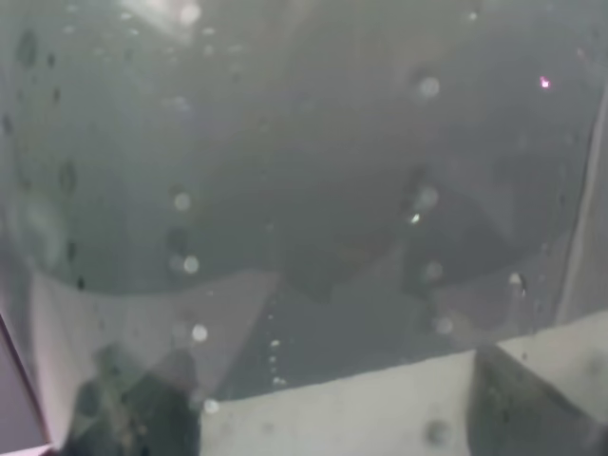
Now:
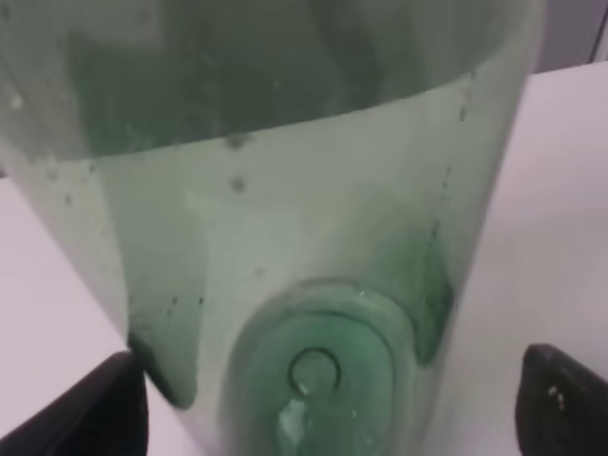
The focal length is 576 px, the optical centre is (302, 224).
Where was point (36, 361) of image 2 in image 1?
out of view
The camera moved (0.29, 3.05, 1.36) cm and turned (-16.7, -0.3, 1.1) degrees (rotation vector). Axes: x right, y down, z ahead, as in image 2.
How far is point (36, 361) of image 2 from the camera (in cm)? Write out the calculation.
In image 1: out of view, so can't triangulate
Depth ≈ 16.7 cm
